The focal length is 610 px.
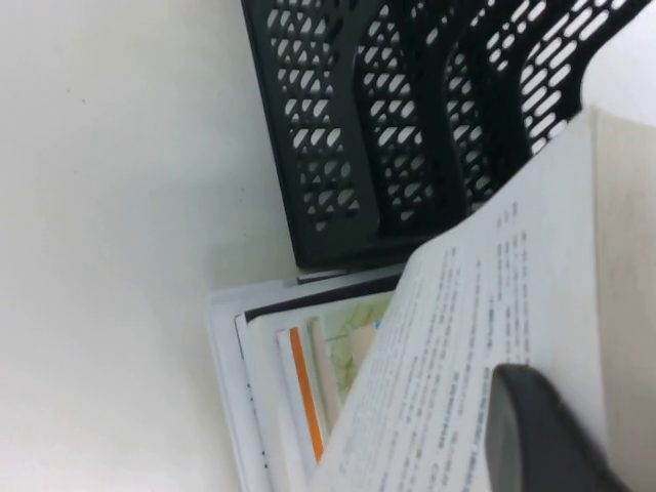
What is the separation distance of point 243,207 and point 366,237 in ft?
0.348

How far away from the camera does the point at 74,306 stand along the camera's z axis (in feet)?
1.226

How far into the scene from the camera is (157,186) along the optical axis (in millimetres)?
413

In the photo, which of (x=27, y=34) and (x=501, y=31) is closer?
(x=27, y=34)

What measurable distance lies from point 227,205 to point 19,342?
6.17 inches

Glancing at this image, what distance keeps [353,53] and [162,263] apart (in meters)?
0.181

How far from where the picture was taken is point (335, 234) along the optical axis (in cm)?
40.7

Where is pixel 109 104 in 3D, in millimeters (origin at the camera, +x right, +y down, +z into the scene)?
(-146, -96, 410)

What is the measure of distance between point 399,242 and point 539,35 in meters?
0.235

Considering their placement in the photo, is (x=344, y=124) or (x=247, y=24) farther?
(x=247, y=24)

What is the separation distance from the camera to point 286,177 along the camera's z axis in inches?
17.67

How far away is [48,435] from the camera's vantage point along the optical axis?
0.353 metres

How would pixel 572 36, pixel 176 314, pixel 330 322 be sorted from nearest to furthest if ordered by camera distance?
pixel 330 322, pixel 176 314, pixel 572 36

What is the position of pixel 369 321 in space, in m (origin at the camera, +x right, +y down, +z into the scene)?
(0.023, 0.041, 0.344)

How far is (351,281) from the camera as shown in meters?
0.396

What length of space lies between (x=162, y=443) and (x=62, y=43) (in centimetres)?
26.4

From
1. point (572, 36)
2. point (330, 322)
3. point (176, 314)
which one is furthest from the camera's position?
point (572, 36)

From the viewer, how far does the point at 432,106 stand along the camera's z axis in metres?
0.434

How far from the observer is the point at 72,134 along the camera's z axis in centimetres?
39.4

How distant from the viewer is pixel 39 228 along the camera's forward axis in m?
0.373

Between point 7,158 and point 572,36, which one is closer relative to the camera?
point 7,158

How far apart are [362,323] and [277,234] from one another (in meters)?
0.134

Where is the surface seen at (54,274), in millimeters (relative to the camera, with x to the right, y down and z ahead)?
(-165, 15, 372)
